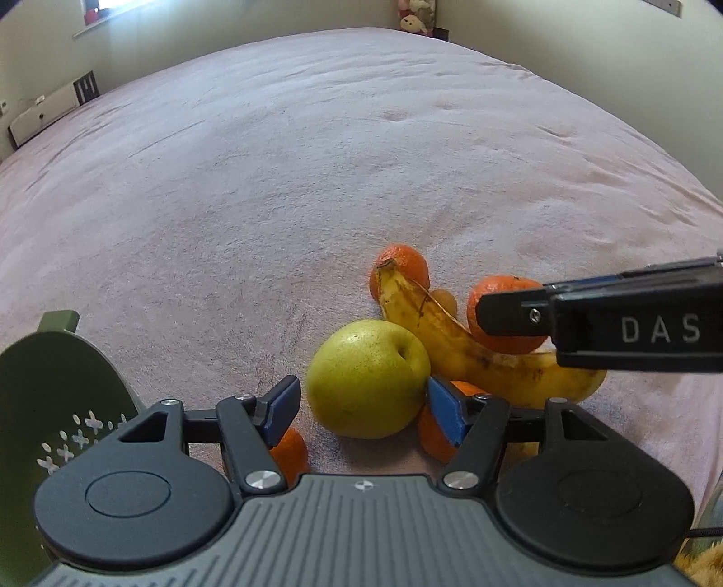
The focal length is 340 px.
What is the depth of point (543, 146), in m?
0.397
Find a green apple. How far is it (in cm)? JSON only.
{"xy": [367, 378], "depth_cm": 13.7}
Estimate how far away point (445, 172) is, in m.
0.337
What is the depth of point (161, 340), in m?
0.221
